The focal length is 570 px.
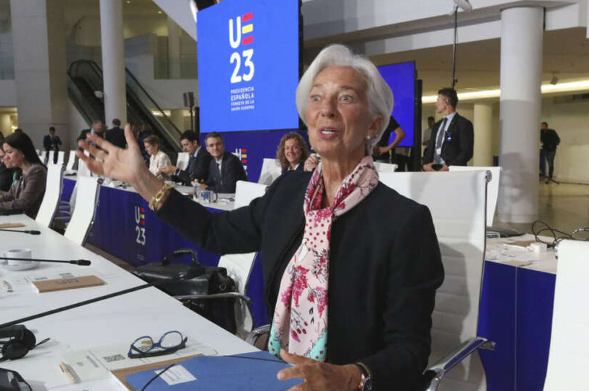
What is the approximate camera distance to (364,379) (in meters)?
1.14

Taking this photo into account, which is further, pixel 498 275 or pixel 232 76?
pixel 232 76

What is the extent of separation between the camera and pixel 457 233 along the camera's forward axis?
177 cm

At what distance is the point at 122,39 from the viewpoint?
1251 cm

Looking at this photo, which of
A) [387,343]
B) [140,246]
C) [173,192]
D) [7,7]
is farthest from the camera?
[7,7]

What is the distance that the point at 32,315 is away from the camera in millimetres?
1626

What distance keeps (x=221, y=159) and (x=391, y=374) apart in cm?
482

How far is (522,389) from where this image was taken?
211cm

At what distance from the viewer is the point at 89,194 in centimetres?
346

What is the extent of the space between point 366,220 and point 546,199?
10115 millimetres

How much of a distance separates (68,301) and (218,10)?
7.75 m

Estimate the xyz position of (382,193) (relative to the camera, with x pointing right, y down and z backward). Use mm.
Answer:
(225, -5, -1462)

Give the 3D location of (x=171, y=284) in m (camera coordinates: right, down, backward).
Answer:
(-0.57, 0.41, -2.69)

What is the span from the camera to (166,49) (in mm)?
16491

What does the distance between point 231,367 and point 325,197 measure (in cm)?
58

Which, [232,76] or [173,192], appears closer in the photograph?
[173,192]

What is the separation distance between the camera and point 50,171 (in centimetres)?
417

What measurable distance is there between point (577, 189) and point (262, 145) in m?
8.31

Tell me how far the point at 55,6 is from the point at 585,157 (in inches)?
585

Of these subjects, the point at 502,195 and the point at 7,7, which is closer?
the point at 502,195

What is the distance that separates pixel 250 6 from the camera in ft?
26.6

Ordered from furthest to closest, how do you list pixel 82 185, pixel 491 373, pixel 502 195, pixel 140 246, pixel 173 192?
1. pixel 502 195
2. pixel 140 246
3. pixel 82 185
4. pixel 491 373
5. pixel 173 192

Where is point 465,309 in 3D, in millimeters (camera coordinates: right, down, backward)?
(505, 337, -1672)
